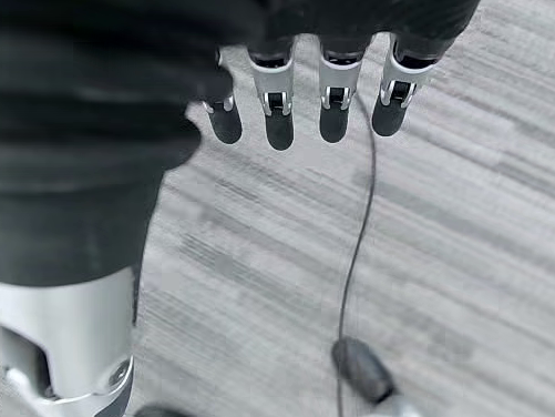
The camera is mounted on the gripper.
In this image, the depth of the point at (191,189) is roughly 0.652 metres.
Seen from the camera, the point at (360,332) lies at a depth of 0.577 metres.
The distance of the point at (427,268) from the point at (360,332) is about 0.152 metres.
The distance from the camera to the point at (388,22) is 0.078 metres.
